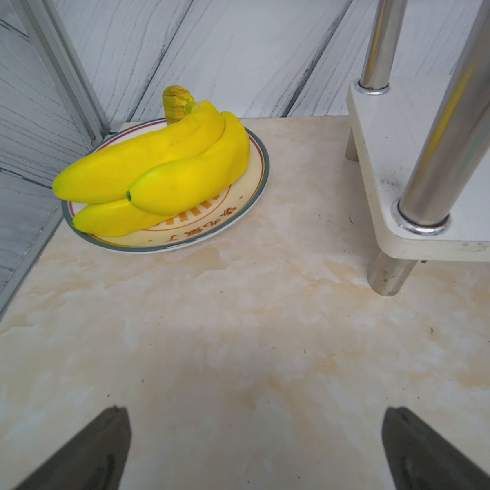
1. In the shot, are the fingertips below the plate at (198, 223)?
yes
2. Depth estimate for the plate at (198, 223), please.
approximately 0.236 meters
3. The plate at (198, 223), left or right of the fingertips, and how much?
0.042 meters left
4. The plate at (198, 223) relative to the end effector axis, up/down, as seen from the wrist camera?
0.007 meters up
